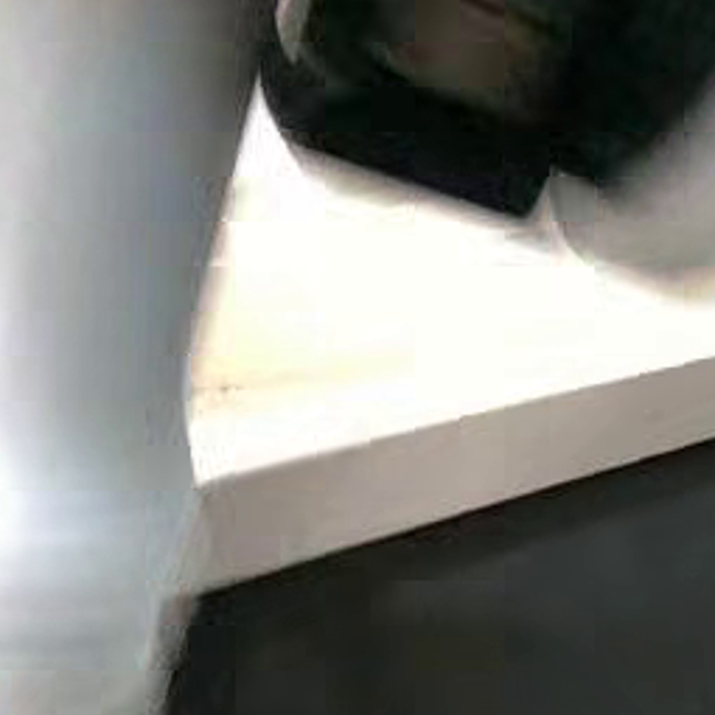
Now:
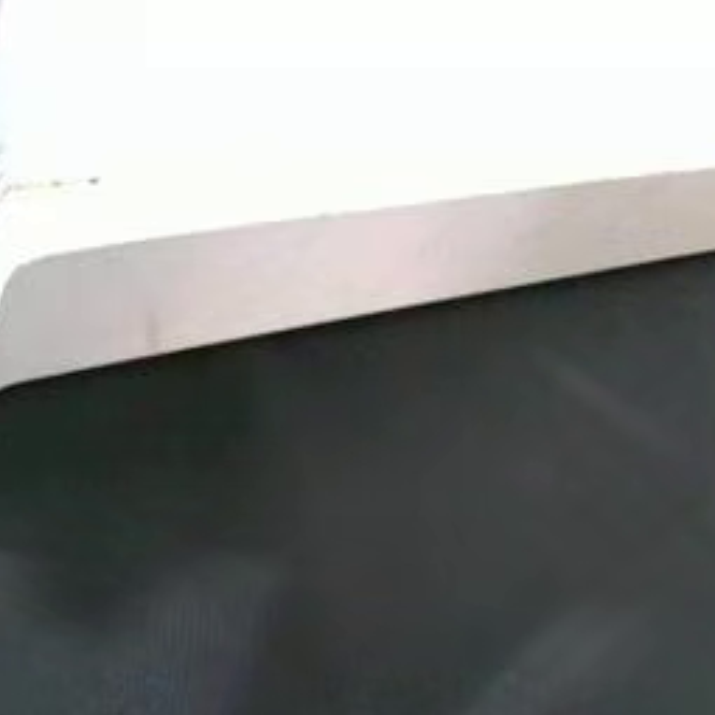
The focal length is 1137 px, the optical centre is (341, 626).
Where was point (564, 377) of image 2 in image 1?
[697, 551]
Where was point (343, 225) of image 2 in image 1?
[475, 424]
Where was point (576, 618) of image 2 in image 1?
out of view
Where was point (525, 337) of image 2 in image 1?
[653, 515]
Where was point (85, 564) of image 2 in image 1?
out of view
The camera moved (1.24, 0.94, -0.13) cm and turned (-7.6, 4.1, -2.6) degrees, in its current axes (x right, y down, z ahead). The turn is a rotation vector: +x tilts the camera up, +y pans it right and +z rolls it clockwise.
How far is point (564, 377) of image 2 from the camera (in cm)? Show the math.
Same point in image 1: (697, 551)
Lens distortion: small
With the camera's turn undone = (697, 551) rotated by (7.6, -4.1, 2.6) degrees = (621, 415)
Disparity in x = 621 - 564 = 57 px
Pixels from centre = 621 - 341 = 280 px
Depth = (focal length * move right - pixels from centre * move ahead) / disparity = (1137 * 1.24 - 280 * (-0.13)) / 57 = (1409.88 - (-36.4)) / 57 = 1446.28 / 57 = 25.4 cm
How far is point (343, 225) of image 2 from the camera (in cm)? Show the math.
Same point in image 1: (475, 424)
Lens distortion: small
With the camera's turn undone = (475, 424) rotated by (7.6, -4.1, 2.6) degrees = (409, 270)
Disparity in x = 409 - 343 = 66 px
Pixels from centre = 409 - 341 = 68 px
Depth = (focal length * move right - pixels from centre * move ahead) / disparity = (1137 * 1.24 - 68 * (-0.13)) / 66 = (1409.88 - (-8.84)) / 66 = 1418.72 / 66 = 21.5 cm
